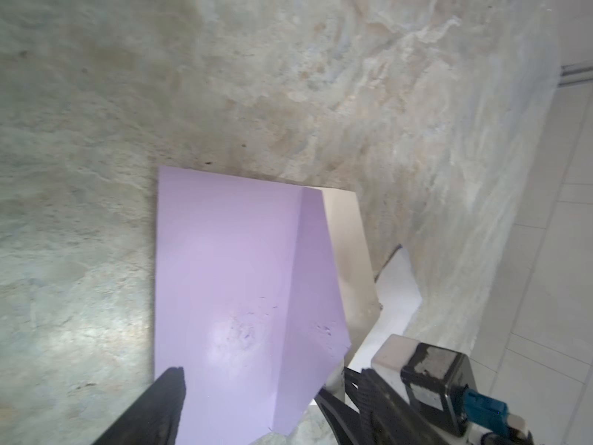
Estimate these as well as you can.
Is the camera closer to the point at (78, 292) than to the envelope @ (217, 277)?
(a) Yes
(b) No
(a) Yes
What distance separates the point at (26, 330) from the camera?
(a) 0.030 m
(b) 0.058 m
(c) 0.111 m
(c) 0.111 m
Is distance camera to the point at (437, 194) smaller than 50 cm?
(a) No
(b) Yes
(b) Yes
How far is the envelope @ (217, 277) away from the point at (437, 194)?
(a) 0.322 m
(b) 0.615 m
(a) 0.322 m
